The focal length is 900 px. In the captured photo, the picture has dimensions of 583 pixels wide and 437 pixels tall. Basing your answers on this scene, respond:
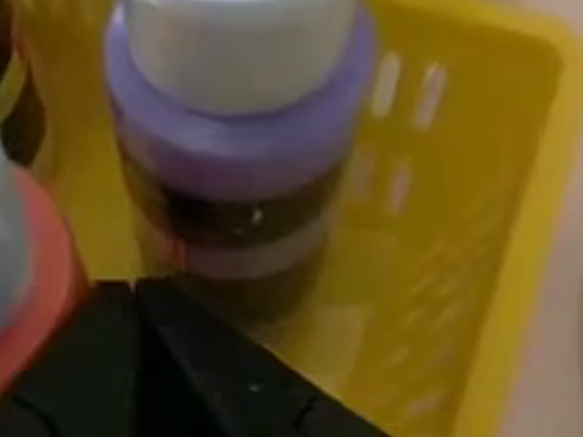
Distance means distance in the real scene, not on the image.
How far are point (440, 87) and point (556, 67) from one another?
0.76 inches

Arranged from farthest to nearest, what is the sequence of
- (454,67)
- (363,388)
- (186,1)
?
(363,388) > (454,67) > (186,1)

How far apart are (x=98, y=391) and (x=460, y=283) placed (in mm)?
82

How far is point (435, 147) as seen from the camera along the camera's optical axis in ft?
0.53

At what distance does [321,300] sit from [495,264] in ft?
0.19

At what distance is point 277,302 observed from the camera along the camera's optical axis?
153 millimetres

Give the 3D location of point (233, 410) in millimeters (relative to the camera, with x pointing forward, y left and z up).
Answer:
(73, 5, -15)

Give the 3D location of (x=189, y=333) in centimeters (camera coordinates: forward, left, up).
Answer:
(8.8, 1.0, -1.1)

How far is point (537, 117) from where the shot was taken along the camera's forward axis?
0.14 metres

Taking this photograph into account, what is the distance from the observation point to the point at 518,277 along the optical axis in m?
0.12

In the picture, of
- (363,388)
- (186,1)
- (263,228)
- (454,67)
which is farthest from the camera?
(363,388)

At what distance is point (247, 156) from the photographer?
0.350 ft

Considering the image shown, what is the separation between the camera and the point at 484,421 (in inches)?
4.48

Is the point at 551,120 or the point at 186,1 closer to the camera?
the point at 186,1

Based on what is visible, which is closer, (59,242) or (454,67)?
(59,242)

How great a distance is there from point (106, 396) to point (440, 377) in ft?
0.22

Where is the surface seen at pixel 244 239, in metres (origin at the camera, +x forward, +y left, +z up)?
(0.125, 0.007, -0.003)

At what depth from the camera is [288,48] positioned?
9.4 cm

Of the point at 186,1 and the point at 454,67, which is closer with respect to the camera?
the point at 186,1

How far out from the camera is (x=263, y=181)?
11.2cm

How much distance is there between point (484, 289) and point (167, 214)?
0.139ft

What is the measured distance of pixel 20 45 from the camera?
15.3 centimetres
